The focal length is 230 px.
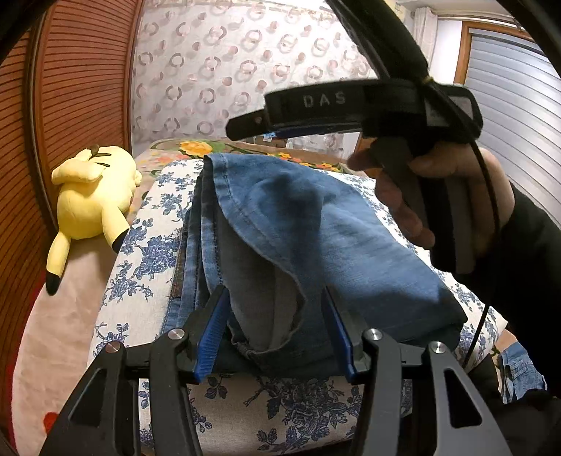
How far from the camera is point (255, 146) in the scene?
140.3 cm

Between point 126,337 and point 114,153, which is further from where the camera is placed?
point 114,153

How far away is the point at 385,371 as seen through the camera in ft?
0.176

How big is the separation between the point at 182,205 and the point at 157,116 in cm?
194.1

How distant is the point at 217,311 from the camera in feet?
0.306

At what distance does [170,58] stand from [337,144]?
1.863 meters

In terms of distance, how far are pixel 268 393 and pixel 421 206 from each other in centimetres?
16.9

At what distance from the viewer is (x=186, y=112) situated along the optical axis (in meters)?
1.722

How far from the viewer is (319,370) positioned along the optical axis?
141 millimetres

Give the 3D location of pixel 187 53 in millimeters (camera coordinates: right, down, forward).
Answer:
(-786, -1520, 1384)

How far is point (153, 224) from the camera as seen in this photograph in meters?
0.258

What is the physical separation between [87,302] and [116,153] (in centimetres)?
48.4

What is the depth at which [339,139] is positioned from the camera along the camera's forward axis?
2.199m

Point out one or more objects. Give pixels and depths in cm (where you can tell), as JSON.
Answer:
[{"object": "blue-and-white floral cover", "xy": [149, 246], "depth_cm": 22.8}, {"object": "wall air conditioner", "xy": [405, 5]}, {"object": "sheer ring-patterned curtain", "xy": [222, 71]}]

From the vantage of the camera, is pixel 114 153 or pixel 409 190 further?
pixel 114 153

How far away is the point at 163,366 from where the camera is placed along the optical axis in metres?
0.055

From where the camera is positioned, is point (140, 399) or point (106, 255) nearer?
point (140, 399)

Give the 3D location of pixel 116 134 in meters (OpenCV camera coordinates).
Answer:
(-0.800, -0.471, 0.822)
